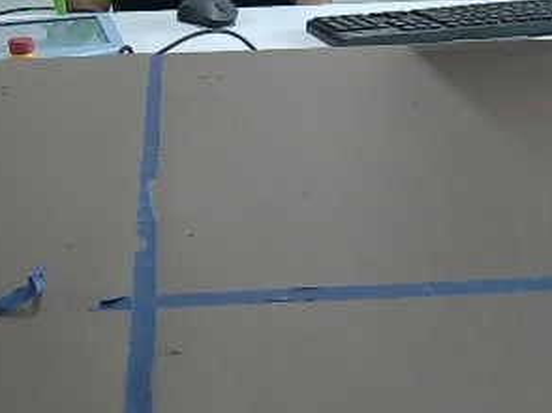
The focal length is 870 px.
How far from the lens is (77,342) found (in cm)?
31.8

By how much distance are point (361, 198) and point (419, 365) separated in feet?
0.48

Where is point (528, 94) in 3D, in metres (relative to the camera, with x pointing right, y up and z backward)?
(0.171, 0.076, -0.607)

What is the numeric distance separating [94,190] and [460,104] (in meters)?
0.27

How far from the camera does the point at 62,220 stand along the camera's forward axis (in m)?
0.41

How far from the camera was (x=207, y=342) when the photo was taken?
1.049 ft

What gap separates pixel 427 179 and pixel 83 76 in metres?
0.30

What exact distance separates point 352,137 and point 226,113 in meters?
0.09

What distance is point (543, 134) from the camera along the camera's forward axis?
0.54 meters

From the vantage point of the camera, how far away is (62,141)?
1.691 feet

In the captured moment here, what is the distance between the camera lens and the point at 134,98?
59.6cm

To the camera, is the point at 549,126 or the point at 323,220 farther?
the point at 549,126

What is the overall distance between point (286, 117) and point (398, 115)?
2.82 inches

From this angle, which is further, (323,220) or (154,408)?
(323,220)

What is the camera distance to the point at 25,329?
325 millimetres

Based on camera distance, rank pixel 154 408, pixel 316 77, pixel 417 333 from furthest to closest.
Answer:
pixel 316 77, pixel 417 333, pixel 154 408

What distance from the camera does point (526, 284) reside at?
0.36m

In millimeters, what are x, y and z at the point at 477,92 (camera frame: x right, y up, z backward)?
(138, 78, -611)

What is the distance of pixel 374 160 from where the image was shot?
1.618ft

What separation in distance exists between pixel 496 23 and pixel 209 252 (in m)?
0.90

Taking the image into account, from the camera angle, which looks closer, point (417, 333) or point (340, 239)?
point (417, 333)

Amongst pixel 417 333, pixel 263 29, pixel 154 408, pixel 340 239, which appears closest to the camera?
pixel 154 408

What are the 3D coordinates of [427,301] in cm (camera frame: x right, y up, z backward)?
(5.9, -3.7, -35.1)
